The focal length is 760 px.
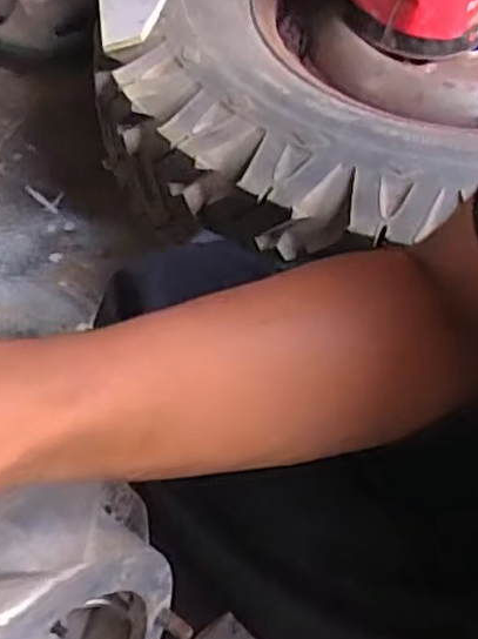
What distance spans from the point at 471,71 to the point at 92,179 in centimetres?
45.5

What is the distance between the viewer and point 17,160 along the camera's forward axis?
0.970 m

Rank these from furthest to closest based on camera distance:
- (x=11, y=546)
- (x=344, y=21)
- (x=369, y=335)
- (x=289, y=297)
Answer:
(x=344, y=21) → (x=369, y=335) → (x=289, y=297) → (x=11, y=546)

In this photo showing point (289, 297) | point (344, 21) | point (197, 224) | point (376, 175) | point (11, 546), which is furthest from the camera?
point (344, 21)

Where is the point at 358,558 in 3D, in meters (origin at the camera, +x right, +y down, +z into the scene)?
(0.075, 0.149, 0.482)

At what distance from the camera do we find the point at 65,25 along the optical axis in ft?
3.451

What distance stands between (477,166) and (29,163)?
0.578m

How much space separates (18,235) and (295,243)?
394mm

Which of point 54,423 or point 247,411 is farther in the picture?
point 247,411

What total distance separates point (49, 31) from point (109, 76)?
36.5 cm

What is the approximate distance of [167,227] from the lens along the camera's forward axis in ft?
2.483

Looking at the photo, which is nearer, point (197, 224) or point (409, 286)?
point (409, 286)

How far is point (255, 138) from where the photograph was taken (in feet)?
2.152

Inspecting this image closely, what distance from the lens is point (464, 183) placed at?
61.0 cm

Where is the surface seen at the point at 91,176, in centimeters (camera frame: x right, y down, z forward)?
(-18.3, -17.7, 94.0)

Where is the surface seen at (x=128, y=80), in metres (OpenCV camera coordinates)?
(-0.105, -0.227, 0.719)

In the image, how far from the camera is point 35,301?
0.817m

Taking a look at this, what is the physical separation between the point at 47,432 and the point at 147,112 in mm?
534

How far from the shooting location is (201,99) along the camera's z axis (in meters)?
0.686

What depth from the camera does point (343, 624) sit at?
46.8 centimetres

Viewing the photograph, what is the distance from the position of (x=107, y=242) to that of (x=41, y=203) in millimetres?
102

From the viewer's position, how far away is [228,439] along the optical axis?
11.65 inches

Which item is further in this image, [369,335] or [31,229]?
[31,229]
